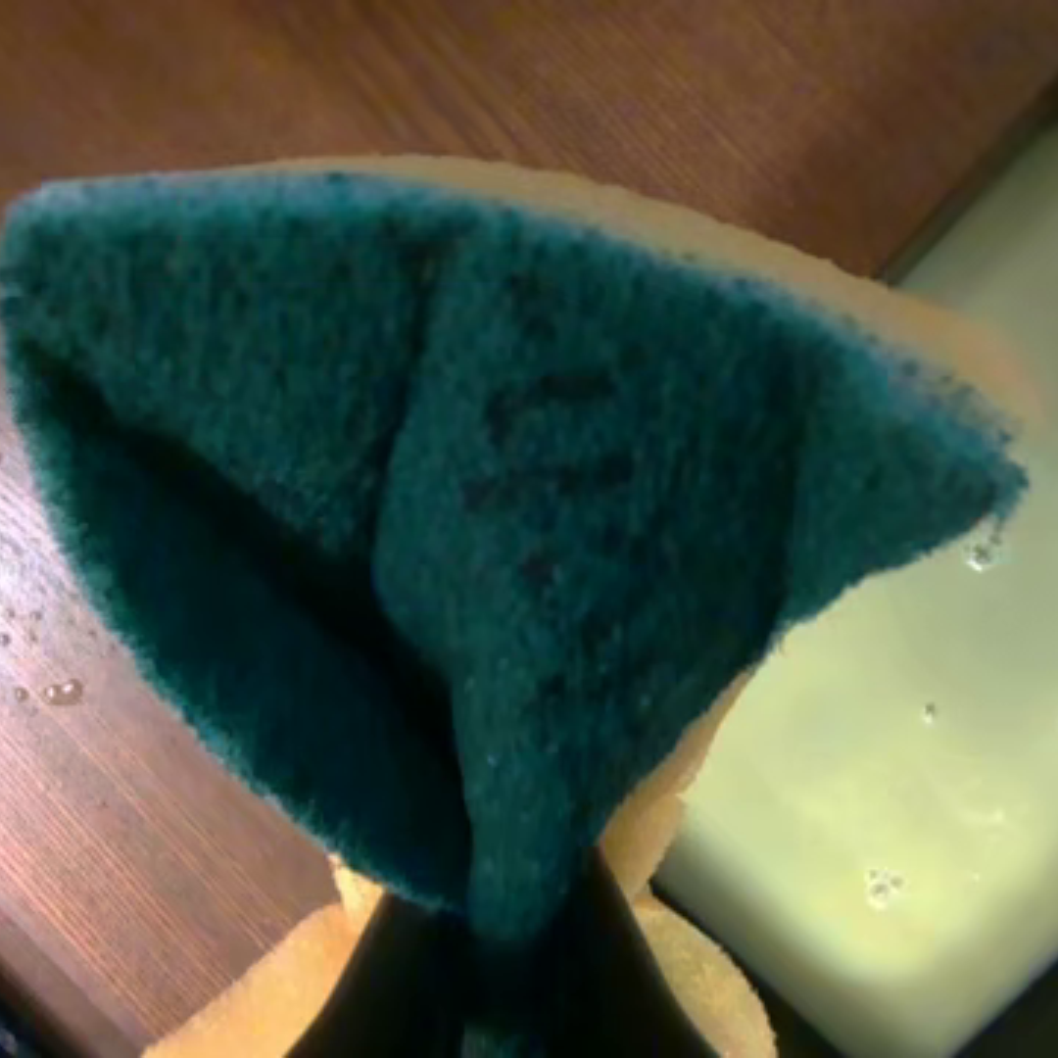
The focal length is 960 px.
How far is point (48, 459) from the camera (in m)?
0.071
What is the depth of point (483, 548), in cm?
7.1
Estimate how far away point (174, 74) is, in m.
0.317
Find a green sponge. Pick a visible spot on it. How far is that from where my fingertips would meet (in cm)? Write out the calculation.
Where the fingertips would meet: at (504, 868), depth ≈ 9.5 cm
Green sponge: at (468, 459), depth ≈ 7.0 cm
Forward = object depth − fingertip depth = 7.0 − 9.5 = -2.5 cm
Right of the fingertips ≈ -0.2 cm
Down from the fingertips ≈ -3.9 cm
Distance = √(forward² + right² + down²) = √((-2.5)² + (-0.2)² + (-3.9)²) = 4.6 cm
